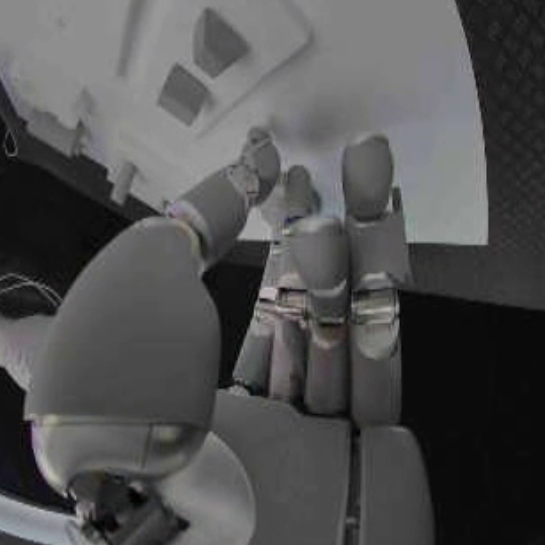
Input: How far away does pixel (73, 66) sit from the point where this was shot?
Output: approximately 10.1 centimetres
Input: Pixel (313, 142) is less than 18 centimetres from camera, true?
Output: yes
Input: Give the depth of pixel (59, 105) relative to the camera.
Output: approximately 12.8 centimetres
Input: From the camera, how far is pixel (320, 137)?
Output: approximately 12.4 centimetres
Input: Depth of pixel (151, 52) from the viewer?
Output: approximately 8.9 centimetres
Input: nearer the camera? pixel (421, 231) or pixel (254, 78)
Output: pixel (254, 78)
Input: Using depth, how far is pixel (254, 78) from pixel (59, 105)?
Output: approximately 18.1 centimetres
